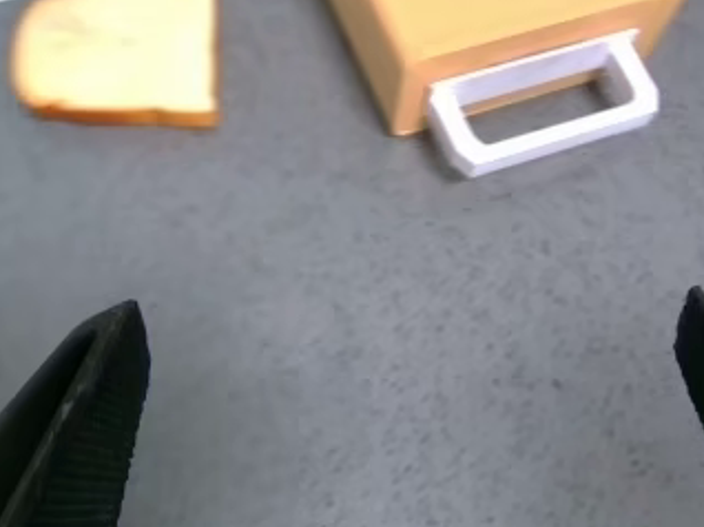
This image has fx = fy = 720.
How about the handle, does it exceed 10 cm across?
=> No.
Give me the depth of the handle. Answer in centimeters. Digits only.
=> 47.3
